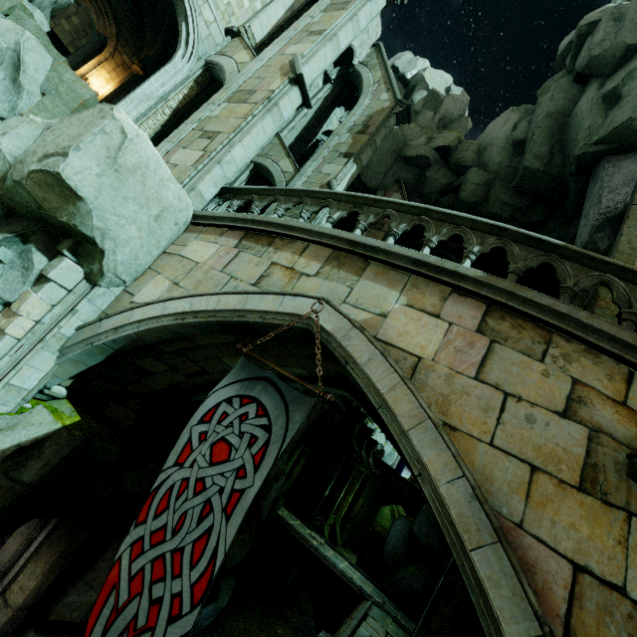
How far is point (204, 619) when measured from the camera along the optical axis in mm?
11297

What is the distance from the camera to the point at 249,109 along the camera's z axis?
864 cm

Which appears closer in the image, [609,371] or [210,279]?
[609,371]

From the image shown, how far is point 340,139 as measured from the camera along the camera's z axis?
14328 mm

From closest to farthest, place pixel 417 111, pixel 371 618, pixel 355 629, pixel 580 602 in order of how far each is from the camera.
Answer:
pixel 580 602
pixel 355 629
pixel 371 618
pixel 417 111

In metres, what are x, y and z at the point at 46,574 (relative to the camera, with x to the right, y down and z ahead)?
(-6.96, 6.56, 8.15)

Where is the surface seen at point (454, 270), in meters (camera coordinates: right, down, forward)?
(1.98, -0.70, 4.64)

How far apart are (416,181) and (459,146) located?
142 inches

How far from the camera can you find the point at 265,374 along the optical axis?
4812mm

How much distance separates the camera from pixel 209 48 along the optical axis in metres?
12.1

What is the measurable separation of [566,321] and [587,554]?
2406 mm

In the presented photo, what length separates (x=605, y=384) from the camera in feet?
11.6

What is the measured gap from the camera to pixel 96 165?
5.46m

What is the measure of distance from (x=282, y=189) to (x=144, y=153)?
2830mm

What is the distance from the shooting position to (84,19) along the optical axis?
1984 cm

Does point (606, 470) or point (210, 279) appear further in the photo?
point (210, 279)

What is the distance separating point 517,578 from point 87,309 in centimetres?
795

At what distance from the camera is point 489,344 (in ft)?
13.6

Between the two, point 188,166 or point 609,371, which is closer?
point 609,371

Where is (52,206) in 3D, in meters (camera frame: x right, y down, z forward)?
(-4.73, -1.99, 5.65)

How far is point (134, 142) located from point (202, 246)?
2164 mm

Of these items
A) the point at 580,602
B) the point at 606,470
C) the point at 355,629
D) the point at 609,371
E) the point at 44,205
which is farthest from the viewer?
the point at 355,629

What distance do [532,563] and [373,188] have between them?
20377 millimetres
